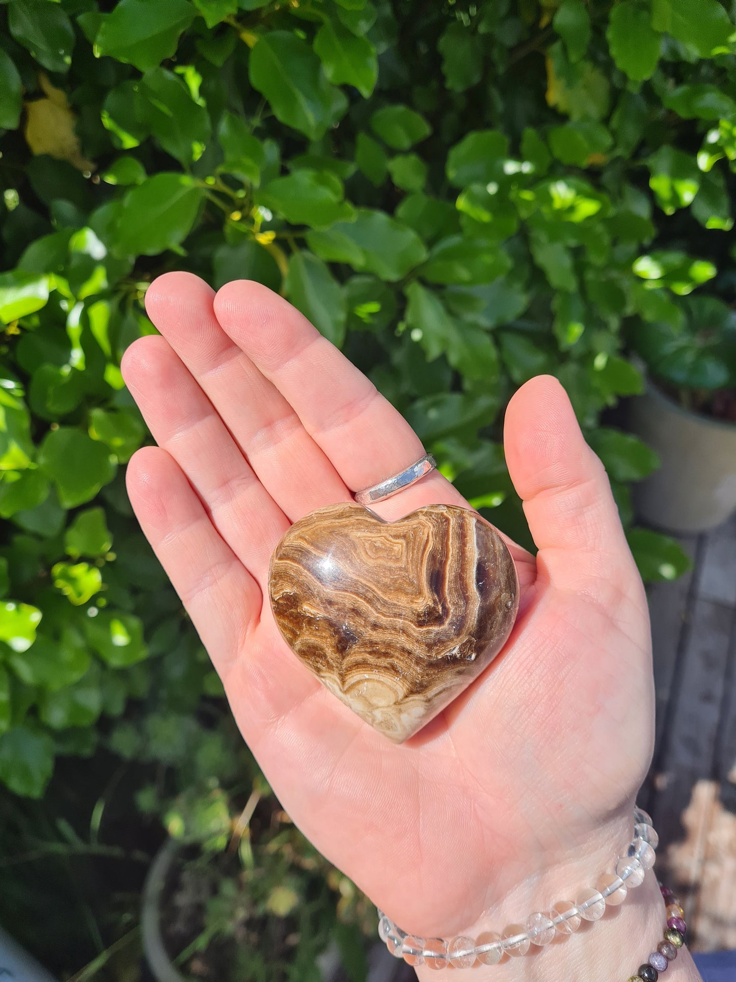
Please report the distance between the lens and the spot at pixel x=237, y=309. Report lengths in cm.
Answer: roughly 19.8cm
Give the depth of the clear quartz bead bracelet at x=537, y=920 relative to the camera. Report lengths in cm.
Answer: roughly 19.2cm
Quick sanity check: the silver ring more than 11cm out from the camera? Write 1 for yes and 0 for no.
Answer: 1
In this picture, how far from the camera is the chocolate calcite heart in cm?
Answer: roughly 19.1cm
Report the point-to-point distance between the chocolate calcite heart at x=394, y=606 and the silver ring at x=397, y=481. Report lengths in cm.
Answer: roughly 3.8cm
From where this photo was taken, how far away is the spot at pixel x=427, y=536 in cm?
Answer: roughly 19.3cm
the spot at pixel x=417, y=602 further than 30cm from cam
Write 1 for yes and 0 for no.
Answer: 0
